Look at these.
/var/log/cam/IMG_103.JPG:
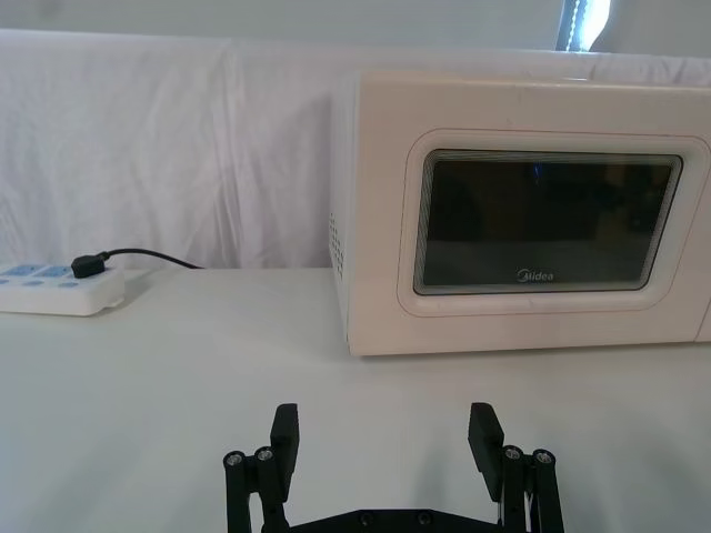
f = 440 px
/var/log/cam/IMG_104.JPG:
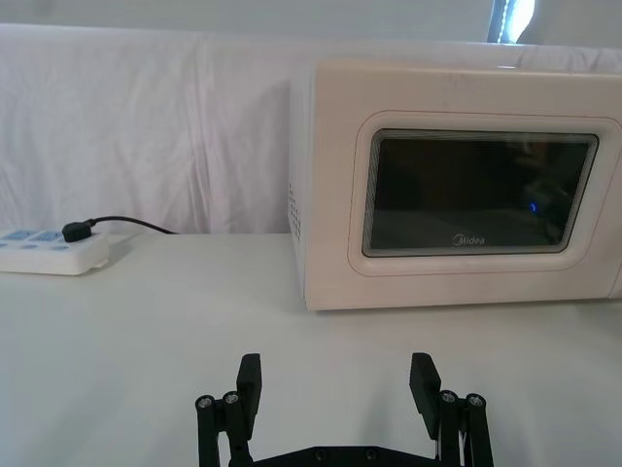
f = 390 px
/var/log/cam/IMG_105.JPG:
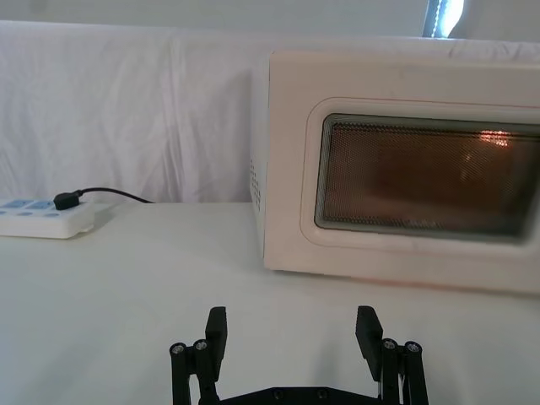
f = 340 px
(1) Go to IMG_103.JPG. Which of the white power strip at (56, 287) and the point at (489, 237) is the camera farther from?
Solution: The white power strip at (56, 287).
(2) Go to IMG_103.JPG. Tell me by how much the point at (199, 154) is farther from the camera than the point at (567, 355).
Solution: About 0.196 m.
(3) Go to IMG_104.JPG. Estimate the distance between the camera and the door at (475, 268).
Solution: About 0.399 m.
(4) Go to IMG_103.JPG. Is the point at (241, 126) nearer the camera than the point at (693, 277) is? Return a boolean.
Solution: False
